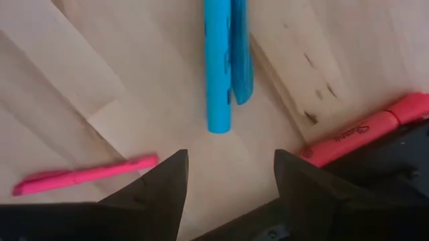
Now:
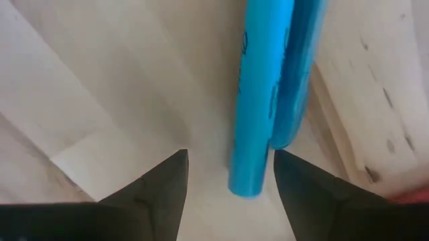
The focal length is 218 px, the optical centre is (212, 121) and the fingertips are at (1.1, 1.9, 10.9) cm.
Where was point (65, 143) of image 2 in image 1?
[96, 108]
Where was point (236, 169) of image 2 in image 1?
[210, 115]
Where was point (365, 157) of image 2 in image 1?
[303, 104]
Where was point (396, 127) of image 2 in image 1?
[320, 81]
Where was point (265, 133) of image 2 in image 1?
[223, 84]
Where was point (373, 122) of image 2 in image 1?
[303, 78]
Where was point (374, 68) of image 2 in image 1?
[294, 40]
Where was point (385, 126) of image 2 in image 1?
[311, 80]
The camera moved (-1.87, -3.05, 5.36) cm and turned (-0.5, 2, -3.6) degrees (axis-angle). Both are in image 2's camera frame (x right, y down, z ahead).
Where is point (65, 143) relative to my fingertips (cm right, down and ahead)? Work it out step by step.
Match in image 1: (96, 108)
Lens distortion: small
Corrected for the turn = (96, 108) rotated by (0.5, -2, 3.6) degrees = (87, 98)
Shift in y = 98 - 143 = -45 px
Pixels from centre = 98 - 121 = -23 px
Depth = (focal length * move down - pixels from centre * move ahead) / shift = (218 * (-3.05) - (-23) * 5.36) / (-45) = (-664.9 - (-123.28)) / (-45) = -541.62 / (-45) = 12.0 cm
Right of the camera = (x - centre x) * depth / focal length = (65 - 212) * 12.0 / 218 = -8.1 cm
Down from the camera = (y - centre y) * depth / focal length = (143 - 121) * 12.0 / 218 = 1.2 cm
From the fingertips = (right, down, depth) - fingertips = (-8.1, 1.2, 12.0) - (1.1, 1.9, 10.9) = (-9.2, -0.7, 1.1) cm
Would closing now pinch that exact spot? no
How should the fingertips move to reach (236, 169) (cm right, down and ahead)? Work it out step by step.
Match in image 1: (210, 115)
Lens distortion: small
Corrected for the turn = (210, 115) rotated by (0.5, -2, 3.6) degrees = (203, 113)
Shift in y = 113 - 169 = -56 px
Pixels from centre = 113 - 121 = -8 px
Depth = (focal length * move down - pixels from centre * move ahead) / shift = (218 * (-3.05) - (-8) * 5.36) / (-56) = (-664.9 - (-42.88)) / (-56) = -622.02 / (-56) = 11.1 cm
Right of the camera = (x - centre x) * depth / focal length = (236 - 212) * 11.1 / 218 = 1.2 cm
Down from the camera = (y - centre y) * depth / focal length = (169 - 121) * 11.1 / 218 = 2.4 cm
From the fingertips = (right, down, depth) - fingertips = (1.2, 2.4, 11.1) - (1.1, 1.9, 10.9) = (0.1, 0.5, 0.2) cm
Would closing now pinch that exact spot? yes
